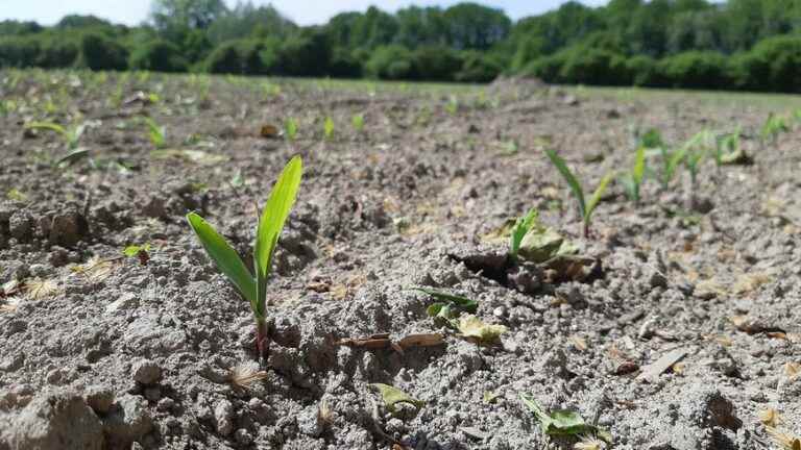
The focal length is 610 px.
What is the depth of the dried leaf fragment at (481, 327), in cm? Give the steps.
Edges: (458, 319), (503, 334)
Real span ~ 2.4 cm
Span in the image = sqrt((503 - 458)**2 + (334 - 319)**2) = 47 px
Depth = focal length * real span / span in the image = 610 * 2.4 / 47 = 31.1 cm
